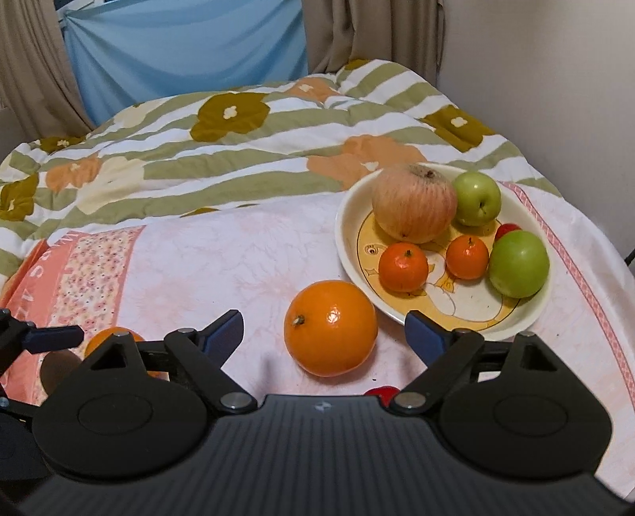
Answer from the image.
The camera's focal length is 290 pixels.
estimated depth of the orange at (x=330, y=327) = 16.3 cm
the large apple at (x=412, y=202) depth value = 21.3 cm
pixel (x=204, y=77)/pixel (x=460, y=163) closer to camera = Pixel (x=460, y=163)
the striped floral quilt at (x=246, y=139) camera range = 73.8 cm
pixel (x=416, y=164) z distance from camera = 24.1 cm
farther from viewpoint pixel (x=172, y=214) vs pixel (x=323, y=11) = Pixel (x=323, y=11)
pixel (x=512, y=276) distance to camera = 18.9 cm
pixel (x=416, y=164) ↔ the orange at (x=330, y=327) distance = 15.9 cm
